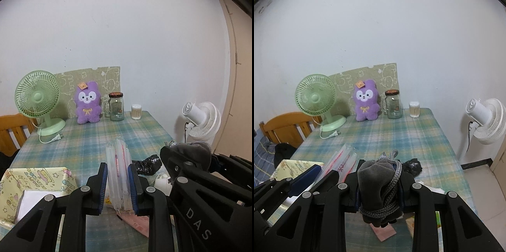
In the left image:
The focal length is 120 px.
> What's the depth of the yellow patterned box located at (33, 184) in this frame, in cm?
21.4 centimetres
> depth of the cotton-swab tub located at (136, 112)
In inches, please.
24.5 inches
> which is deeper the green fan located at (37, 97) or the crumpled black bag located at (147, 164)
the green fan
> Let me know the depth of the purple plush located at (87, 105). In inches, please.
22.2 inches
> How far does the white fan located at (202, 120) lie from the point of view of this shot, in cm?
65.3 centimetres
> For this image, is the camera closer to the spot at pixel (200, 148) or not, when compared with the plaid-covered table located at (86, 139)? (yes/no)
yes
